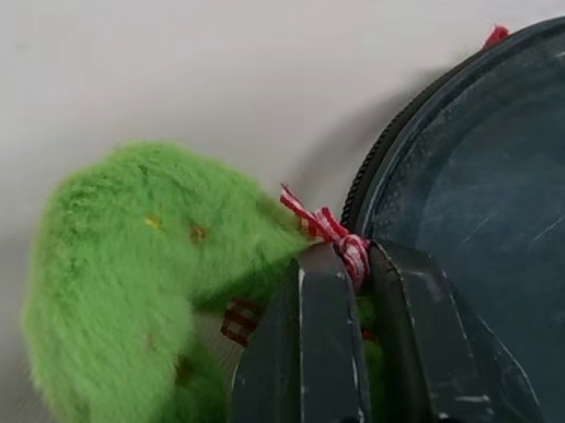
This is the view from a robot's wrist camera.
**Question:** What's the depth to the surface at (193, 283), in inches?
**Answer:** 3.8 in

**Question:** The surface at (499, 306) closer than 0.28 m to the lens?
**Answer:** yes

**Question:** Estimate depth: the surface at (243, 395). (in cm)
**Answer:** 6.6 cm

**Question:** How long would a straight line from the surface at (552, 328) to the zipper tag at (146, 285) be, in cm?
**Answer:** 7.4 cm

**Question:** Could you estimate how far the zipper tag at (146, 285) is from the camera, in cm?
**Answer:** 9.1 cm

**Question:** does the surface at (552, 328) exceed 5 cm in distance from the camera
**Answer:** yes

